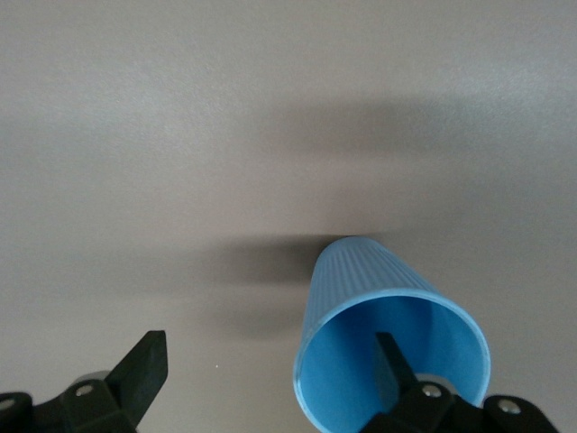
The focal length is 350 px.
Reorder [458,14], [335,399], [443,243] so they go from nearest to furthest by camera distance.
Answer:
[335,399]
[458,14]
[443,243]

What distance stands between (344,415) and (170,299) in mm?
148

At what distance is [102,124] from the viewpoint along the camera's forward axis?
8.63 inches

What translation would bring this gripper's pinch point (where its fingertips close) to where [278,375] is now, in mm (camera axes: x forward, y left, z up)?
(106, 0, -58)

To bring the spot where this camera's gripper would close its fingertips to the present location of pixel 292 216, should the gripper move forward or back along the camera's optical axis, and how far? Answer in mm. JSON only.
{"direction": "forward", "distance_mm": 72}

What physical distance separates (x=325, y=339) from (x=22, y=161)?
22.4 cm

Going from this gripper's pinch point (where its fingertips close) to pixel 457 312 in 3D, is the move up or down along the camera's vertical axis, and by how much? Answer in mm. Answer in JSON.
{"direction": "up", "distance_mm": 27}

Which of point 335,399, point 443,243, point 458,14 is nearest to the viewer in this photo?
point 335,399

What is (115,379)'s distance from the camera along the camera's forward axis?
0.377ft

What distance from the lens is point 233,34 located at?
206mm

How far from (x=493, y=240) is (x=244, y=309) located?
183mm

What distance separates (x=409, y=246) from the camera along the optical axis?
24.3 centimetres

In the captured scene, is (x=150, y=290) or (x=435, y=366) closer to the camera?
(x=435, y=366)

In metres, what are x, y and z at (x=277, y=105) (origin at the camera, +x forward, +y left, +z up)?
(0.217, 0.009, 0.072)

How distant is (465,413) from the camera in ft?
0.330

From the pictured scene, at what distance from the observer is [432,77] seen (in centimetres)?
21.3

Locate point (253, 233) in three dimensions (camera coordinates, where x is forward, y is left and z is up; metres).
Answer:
(0.239, 0.026, -0.009)

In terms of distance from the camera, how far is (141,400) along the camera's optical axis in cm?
12.7

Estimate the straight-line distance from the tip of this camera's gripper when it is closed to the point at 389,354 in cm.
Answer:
6.0

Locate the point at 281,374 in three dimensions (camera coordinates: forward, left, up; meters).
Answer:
(0.270, 0.007, -0.120)

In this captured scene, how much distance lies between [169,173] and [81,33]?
0.094 meters

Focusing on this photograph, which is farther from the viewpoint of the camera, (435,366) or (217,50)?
(217,50)

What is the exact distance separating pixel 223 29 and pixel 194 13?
0.018 metres

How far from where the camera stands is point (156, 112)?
0.218 metres

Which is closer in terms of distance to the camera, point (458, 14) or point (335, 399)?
point (335, 399)

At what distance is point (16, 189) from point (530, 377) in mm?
399

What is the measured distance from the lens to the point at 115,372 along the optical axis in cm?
11.7
